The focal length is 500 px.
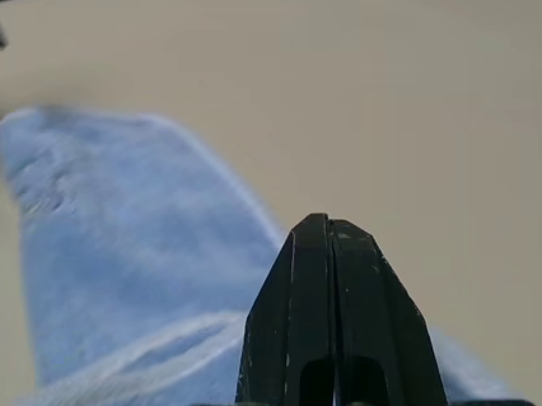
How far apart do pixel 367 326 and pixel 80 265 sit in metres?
0.156

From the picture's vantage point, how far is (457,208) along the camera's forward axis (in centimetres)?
24.0

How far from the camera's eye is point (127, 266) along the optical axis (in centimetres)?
20.6

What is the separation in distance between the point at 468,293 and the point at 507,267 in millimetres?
24

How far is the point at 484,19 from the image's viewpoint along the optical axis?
1.347ft

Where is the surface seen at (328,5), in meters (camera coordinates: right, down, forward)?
(0.053, -0.180, 0.454)

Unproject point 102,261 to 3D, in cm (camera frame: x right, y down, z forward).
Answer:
(-7.0, 2.4, 20.9)

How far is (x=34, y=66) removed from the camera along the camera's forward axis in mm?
388

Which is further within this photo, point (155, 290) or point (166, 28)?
point (166, 28)

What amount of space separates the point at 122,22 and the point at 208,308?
35.0cm

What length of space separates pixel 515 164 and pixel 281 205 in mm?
127

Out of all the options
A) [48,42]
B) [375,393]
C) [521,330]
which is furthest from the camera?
[48,42]

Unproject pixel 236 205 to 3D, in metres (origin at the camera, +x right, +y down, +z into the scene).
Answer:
(-0.016, 0.001, 0.232)

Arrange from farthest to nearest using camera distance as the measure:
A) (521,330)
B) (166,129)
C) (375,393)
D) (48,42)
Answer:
1. (48,42)
2. (166,129)
3. (521,330)
4. (375,393)

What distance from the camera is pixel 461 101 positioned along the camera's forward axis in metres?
0.315

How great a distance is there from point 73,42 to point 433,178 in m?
0.324

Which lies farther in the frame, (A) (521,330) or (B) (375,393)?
(A) (521,330)

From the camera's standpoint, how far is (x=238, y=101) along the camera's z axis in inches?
12.99

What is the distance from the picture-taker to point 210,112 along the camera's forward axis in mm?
320

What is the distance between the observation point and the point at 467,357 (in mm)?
179

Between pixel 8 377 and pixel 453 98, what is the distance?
11.15 inches

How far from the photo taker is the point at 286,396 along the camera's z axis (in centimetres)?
7.3

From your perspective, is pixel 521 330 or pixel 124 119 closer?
pixel 521 330
